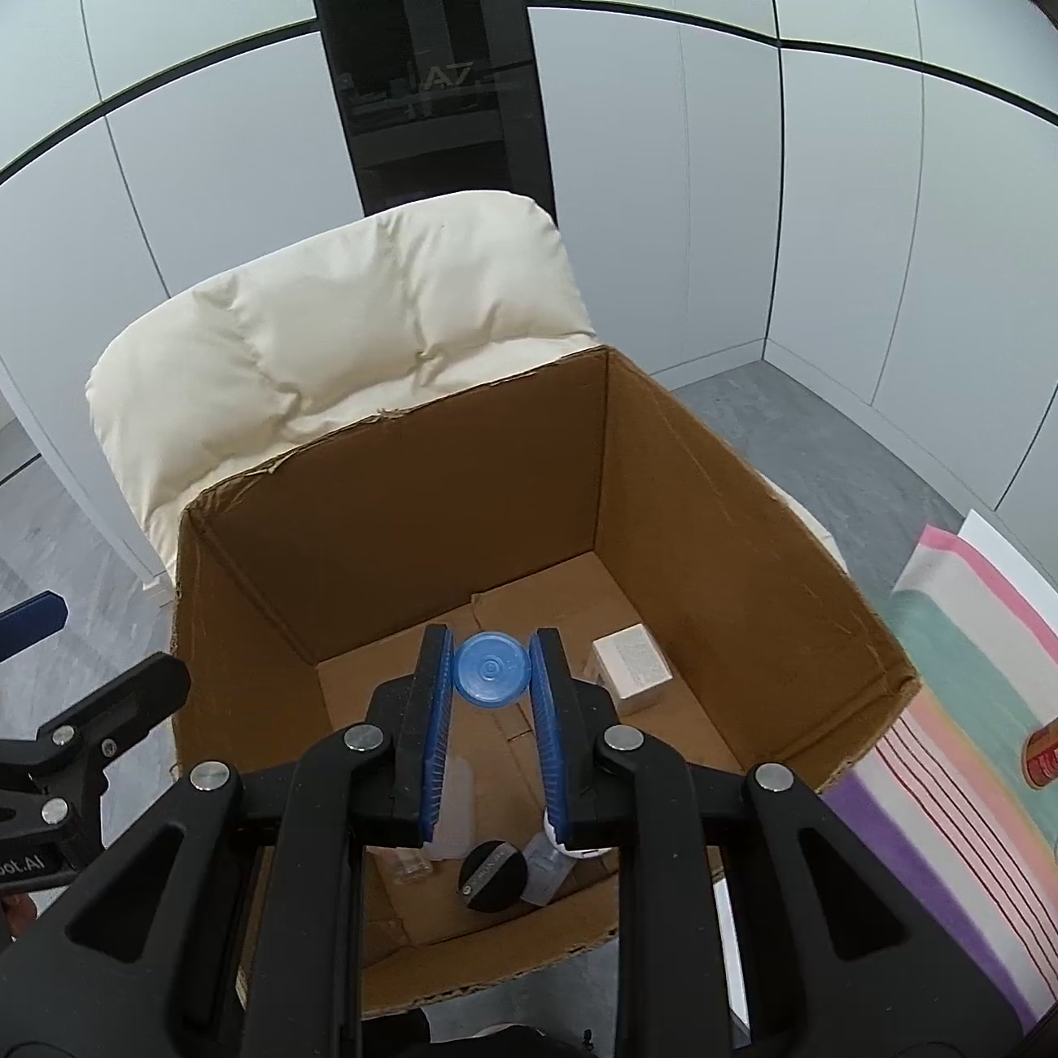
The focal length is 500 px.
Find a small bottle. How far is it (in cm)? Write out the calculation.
Pixel: (492, 668)
Opposite edges: (492, 631), (492, 709)
Span in pixels = 709 - 631 = 78 px
True span ≈ 2.0 cm
Distance from the camera = focal length × true span / span in pixels = 500 × 2.0 / 78 = 12.8 cm
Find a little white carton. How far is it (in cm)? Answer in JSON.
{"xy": [631, 664], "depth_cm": 33.6}
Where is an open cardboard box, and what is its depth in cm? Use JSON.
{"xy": [727, 522], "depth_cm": 26.5}
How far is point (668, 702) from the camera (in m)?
0.36
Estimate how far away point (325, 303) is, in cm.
43.8
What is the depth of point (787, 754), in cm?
25.4
